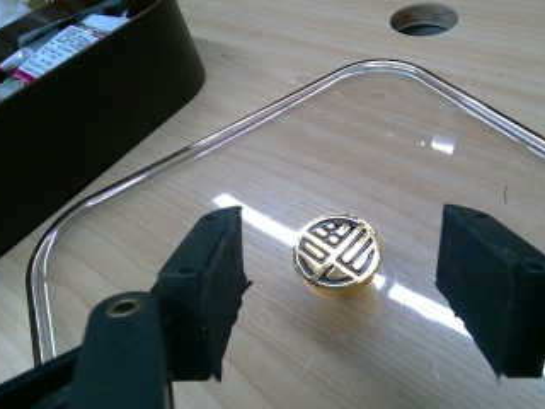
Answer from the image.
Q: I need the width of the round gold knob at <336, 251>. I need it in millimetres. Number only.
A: 31
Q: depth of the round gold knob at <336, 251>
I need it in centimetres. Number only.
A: 13.7
